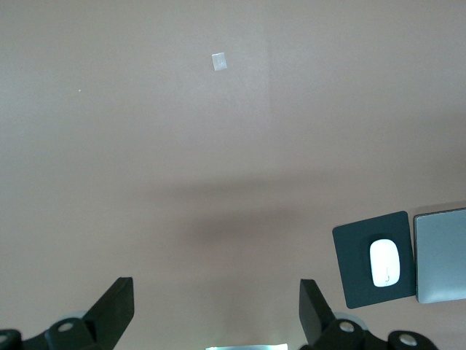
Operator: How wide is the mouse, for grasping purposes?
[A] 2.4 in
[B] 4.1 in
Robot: [A] 2.4 in
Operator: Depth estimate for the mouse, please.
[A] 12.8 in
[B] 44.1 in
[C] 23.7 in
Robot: [C] 23.7 in
